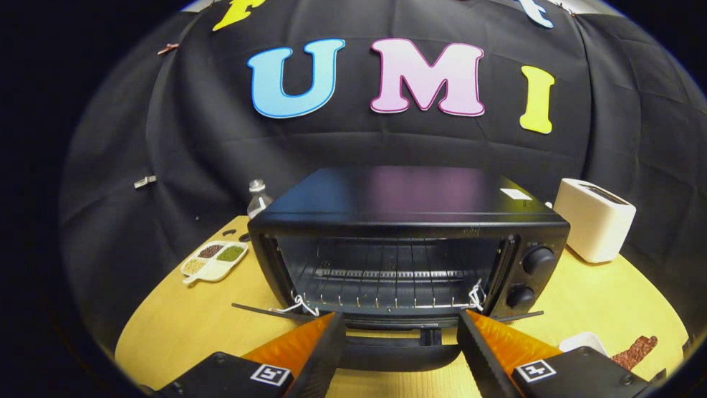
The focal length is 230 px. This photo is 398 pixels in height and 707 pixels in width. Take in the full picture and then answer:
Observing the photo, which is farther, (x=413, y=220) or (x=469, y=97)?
(x=469, y=97)

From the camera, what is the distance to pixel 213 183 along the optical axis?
746mm

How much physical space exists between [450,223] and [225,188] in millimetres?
799

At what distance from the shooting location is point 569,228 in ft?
0.54

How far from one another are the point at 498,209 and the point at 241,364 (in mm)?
249

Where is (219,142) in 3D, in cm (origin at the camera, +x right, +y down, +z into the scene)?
(-47.2, -23.2, 69.7)

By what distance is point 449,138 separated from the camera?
676 millimetres

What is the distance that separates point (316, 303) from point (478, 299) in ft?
0.70

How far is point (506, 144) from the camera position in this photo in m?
0.66

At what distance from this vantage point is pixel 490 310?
0.22 m

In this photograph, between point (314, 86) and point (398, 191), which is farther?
point (314, 86)

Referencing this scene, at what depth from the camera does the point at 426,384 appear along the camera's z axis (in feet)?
0.57

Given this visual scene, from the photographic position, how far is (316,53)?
0.61 metres

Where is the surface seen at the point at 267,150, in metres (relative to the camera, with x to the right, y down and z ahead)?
(-0.285, -0.185, 0.721)

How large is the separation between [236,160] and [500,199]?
0.77 m

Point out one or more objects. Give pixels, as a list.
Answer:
- black metal toaster oven (408, 242)

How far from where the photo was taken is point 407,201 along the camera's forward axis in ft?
0.77

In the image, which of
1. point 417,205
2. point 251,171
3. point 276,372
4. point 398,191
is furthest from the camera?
point 251,171
